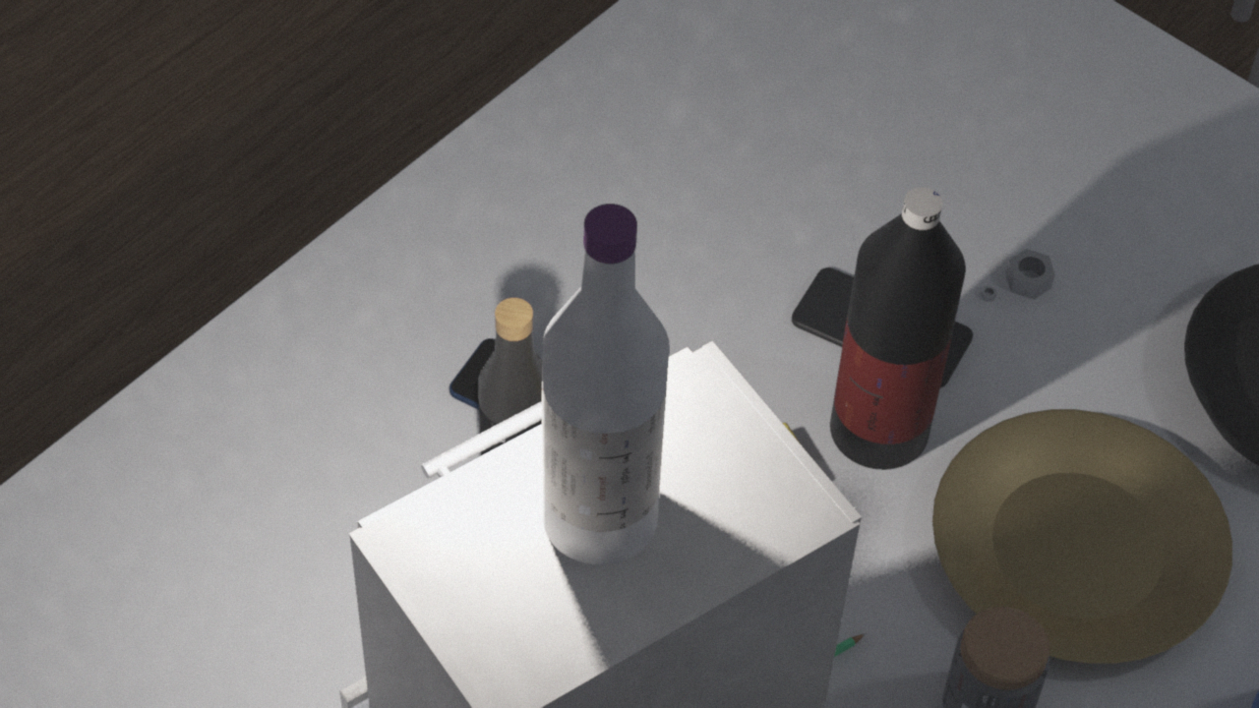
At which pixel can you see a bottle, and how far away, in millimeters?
(604, 403), 1460 millimeters

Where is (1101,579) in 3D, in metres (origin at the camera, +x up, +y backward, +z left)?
(-0.191, -2.098, -0.399)

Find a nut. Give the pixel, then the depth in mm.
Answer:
(1032,265), 2292 mm

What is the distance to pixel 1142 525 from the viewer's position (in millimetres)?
2132

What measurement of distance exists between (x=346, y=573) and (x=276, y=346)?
24.8 centimetres

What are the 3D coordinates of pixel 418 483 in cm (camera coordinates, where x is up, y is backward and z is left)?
(-11.1, -214.0, 18.2)

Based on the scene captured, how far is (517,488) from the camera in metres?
1.639

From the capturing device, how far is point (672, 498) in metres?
1.638

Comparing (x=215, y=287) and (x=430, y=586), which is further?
(x=215, y=287)

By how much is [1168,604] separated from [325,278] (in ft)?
2.636

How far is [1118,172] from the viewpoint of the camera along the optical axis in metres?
2.374

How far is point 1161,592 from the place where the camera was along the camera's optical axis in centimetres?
209.0

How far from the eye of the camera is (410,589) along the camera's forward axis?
1590 mm

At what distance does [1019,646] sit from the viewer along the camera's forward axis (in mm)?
1941

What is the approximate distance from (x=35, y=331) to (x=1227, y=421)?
163.8 centimetres

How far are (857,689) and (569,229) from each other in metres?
0.538

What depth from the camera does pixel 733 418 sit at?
66.03 inches

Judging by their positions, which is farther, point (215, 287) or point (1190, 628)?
point (215, 287)

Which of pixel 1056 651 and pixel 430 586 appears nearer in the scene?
pixel 430 586
